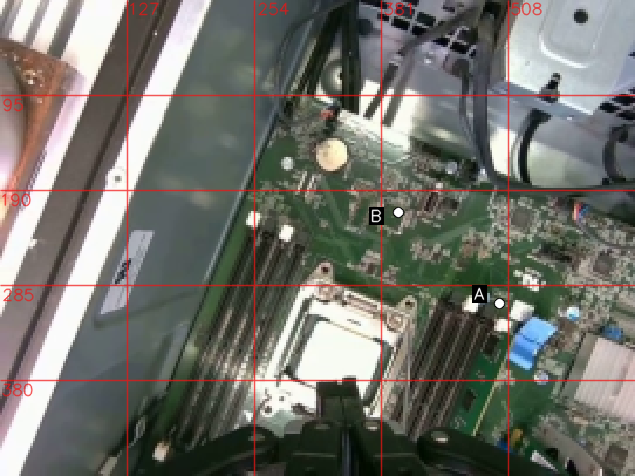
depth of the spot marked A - 24 cm
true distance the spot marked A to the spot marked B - 8 cm
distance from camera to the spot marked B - 24 cm
